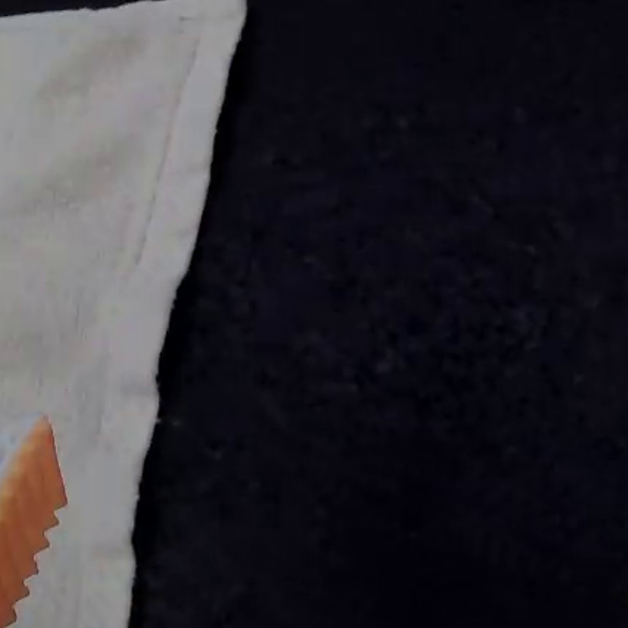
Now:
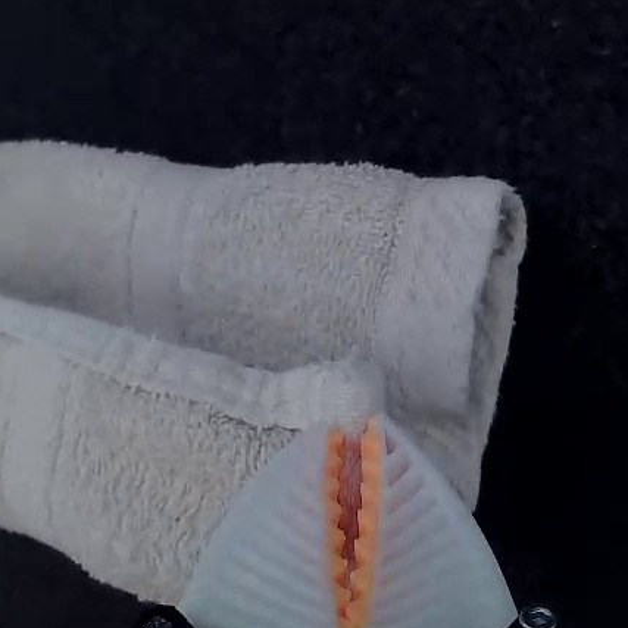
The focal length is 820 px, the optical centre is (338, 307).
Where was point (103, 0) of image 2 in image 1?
out of view
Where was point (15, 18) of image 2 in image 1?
out of view
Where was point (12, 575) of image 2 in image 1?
out of view
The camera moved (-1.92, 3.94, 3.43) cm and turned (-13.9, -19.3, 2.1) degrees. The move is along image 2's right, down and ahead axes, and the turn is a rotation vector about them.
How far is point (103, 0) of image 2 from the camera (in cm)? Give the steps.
Match in image 1: out of view, so can't triangulate
Depth by eye ≈ 22.6 cm
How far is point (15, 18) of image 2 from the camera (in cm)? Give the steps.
Match in image 1: out of view, so can't triangulate
Depth by eye ≈ 24.9 cm
